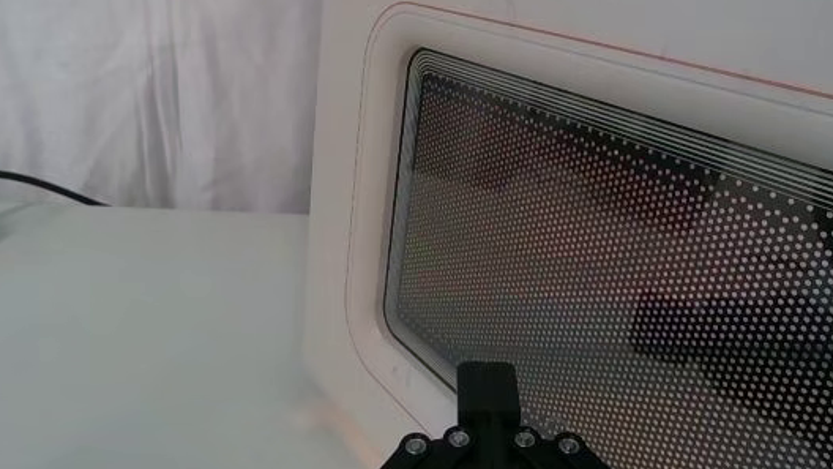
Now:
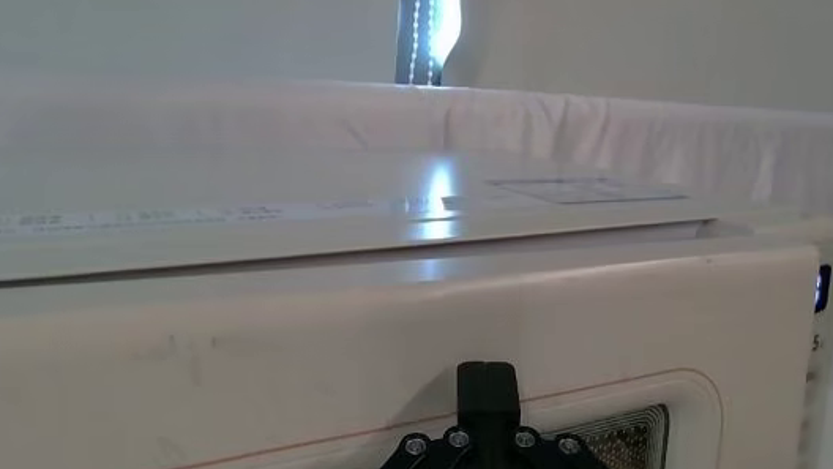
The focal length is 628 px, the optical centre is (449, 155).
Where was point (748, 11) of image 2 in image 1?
out of view
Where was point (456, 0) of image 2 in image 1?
out of view
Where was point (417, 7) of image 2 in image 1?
out of view
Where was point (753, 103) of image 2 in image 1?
out of view
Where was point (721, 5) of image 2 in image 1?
out of view
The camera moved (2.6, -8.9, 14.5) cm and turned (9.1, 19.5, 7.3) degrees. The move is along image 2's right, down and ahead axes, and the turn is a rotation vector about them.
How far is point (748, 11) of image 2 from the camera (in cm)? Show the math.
Match in image 1: out of view, so can't triangulate
Estimated depth ~ 114.2 cm
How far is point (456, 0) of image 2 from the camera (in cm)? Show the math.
Match in image 1: out of view, so can't triangulate
Estimated depth ~ 82.6 cm
